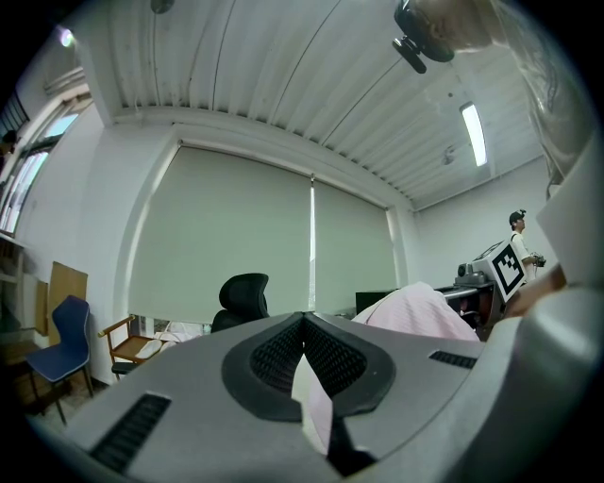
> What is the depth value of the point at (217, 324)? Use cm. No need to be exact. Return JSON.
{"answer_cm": 52}
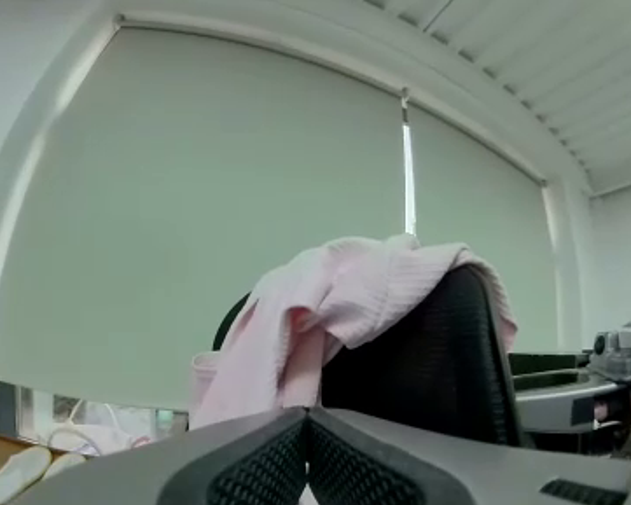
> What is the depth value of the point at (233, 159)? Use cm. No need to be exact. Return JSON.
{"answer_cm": 110}
